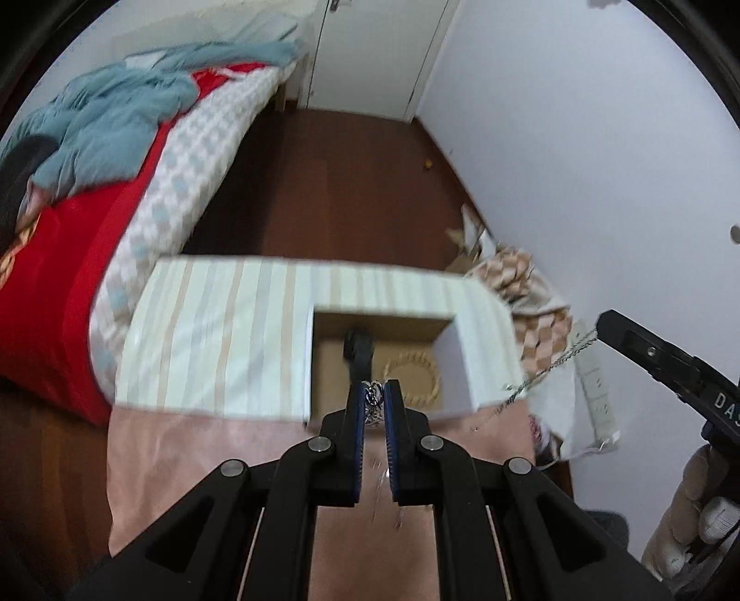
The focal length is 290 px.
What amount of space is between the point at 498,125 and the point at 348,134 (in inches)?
37.76

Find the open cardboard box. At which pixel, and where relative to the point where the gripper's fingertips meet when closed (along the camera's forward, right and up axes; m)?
(462, 370), offset (0.180, 0.103, -0.031)

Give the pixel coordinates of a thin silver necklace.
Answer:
[545,370]

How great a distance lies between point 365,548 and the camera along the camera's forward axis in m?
0.23

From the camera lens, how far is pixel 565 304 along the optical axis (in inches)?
27.98

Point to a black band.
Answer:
(359, 352)

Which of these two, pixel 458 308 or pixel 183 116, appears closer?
pixel 458 308

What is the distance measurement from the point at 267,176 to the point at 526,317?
1235 millimetres

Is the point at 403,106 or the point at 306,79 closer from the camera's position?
the point at 306,79

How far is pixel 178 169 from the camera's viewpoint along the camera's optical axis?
1.404 ft

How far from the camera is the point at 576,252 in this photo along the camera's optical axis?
74.5 centimetres

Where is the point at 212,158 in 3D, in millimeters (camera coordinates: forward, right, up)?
(497, -364, 352)

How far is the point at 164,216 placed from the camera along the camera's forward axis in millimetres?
377

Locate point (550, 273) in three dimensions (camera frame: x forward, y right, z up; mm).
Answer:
(871, 638, 143)

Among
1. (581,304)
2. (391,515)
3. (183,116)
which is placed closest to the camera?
(391,515)

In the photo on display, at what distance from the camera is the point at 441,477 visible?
0.07 m

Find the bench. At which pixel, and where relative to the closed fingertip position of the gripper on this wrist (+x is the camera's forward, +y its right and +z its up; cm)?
[208, 347], offset (17.6, -20.1, -0.7)

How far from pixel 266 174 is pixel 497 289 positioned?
1.13m

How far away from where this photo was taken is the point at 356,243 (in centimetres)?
106.7

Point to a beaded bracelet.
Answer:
(411, 375)

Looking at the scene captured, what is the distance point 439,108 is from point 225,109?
1.54m

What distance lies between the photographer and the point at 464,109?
1274 mm
